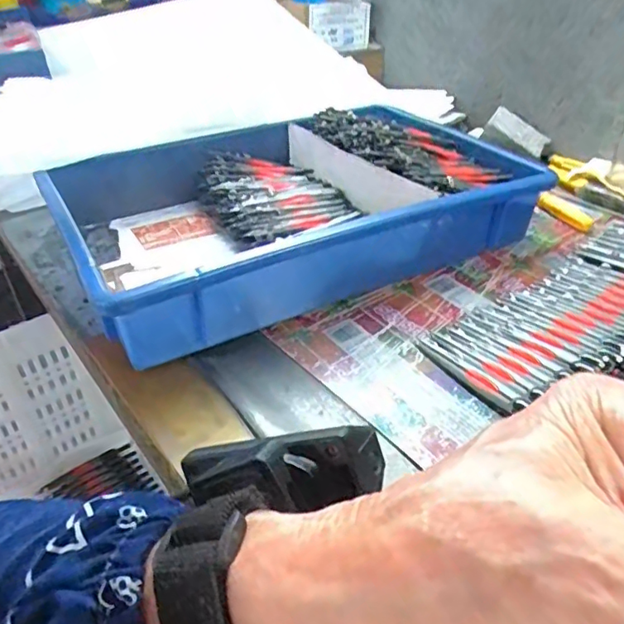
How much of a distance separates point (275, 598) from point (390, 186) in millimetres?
432

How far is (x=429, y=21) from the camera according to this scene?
0.775 meters

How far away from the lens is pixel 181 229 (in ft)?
1.857

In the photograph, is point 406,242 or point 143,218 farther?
point 143,218

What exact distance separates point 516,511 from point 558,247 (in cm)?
48.9

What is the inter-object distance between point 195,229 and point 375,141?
20.3 cm

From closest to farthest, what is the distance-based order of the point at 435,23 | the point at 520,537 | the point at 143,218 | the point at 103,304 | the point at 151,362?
the point at 520,537
the point at 103,304
the point at 151,362
the point at 143,218
the point at 435,23

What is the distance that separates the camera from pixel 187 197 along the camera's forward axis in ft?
1.990

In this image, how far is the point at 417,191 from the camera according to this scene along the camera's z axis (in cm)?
48.7

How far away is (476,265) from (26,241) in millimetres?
452

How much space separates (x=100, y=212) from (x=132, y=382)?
0.246 meters

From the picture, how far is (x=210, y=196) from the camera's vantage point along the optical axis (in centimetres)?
56.2

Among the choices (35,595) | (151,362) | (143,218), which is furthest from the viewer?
(143,218)

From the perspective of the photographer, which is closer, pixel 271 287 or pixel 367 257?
pixel 271 287

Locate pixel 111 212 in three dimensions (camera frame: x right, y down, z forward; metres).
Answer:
(-0.210, -0.104, 0.568)

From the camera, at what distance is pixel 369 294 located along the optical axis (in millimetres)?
468

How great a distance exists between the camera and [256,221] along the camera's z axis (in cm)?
51.6

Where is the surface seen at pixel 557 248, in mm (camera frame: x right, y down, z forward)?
(242, -62, 535)

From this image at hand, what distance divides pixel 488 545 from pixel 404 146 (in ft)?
1.518

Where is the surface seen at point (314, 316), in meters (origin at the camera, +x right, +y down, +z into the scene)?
(0.002, 0.004, 0.447)

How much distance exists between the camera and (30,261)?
0.526 metres

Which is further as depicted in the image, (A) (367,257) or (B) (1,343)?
(B) (1,343)

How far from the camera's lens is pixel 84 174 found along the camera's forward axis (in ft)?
1.634
